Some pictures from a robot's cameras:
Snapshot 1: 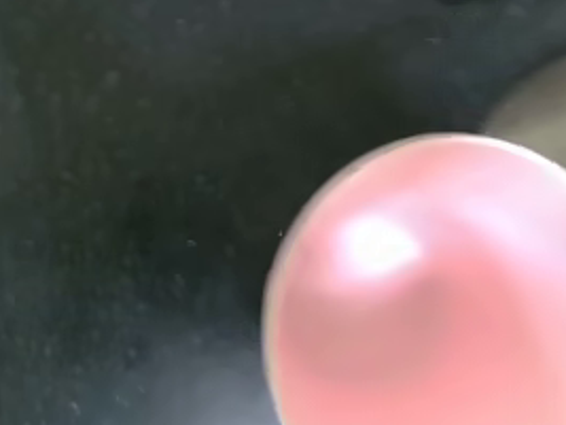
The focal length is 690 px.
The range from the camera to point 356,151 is 8.5 inches.
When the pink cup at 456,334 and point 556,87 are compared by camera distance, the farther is point 556,87.
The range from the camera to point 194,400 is 7.9 inches.
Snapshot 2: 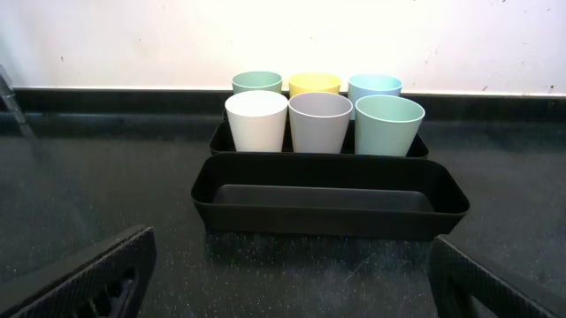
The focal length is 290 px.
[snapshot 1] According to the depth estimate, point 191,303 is 8.0 inches from the camera.
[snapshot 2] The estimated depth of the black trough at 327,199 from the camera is 13.0 inches.
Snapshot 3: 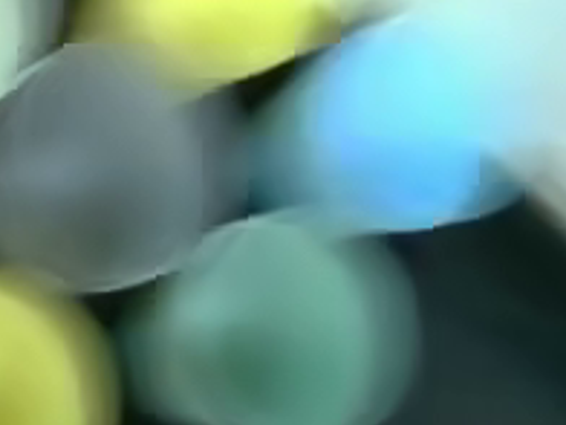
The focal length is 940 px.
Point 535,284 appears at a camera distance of 18.6 inches.
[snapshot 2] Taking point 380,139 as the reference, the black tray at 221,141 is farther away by 2.6 inches.
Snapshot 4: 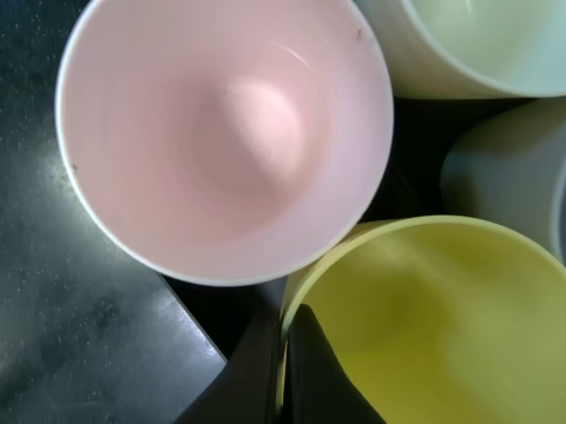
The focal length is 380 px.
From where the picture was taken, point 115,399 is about 7.2 inches away.
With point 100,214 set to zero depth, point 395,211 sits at 3.5 inches.
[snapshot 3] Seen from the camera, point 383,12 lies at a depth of 14.8 inches.
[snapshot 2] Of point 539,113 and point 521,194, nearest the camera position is point 521,194.
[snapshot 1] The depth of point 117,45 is 8.0 inches.
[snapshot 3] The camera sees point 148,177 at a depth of 11.8 inches.
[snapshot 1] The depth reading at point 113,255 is 7.8 inches.
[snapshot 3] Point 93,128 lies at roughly 11.6 inches from the camera.
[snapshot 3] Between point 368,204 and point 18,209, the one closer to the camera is point 18,209.
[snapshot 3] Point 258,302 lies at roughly 12.5 inches from the camera.
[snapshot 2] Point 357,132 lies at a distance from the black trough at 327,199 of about 3.4 inches.
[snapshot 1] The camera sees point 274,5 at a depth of 8.4 inches.
